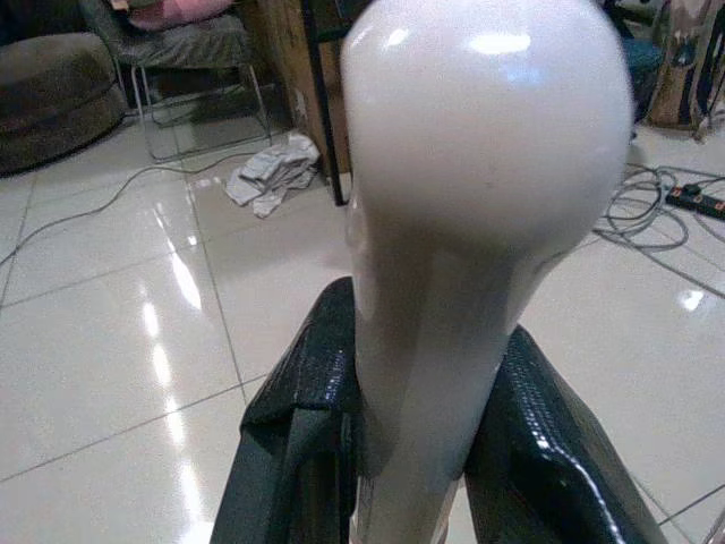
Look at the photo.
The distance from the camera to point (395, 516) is 82 mm.
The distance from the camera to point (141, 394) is 909 mm.
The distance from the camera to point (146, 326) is 1035 mm.
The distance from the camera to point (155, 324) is 1038 mm.
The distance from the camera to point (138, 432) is 852 mm.
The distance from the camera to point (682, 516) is 695 mm.
